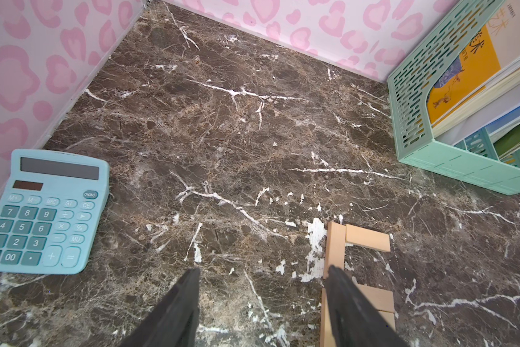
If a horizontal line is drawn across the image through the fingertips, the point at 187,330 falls below it.
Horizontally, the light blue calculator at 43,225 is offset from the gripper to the left.
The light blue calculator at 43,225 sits 26.6 centimeters from the camera.
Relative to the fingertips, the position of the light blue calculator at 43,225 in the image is higher.
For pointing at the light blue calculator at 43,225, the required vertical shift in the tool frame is down.
